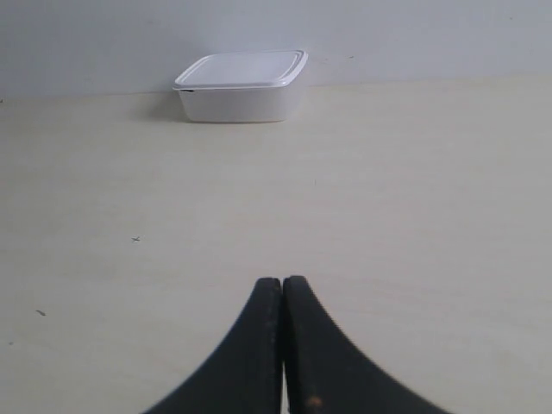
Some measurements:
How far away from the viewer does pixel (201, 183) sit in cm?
51.9 cm.
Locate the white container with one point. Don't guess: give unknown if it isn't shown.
(241, 85)
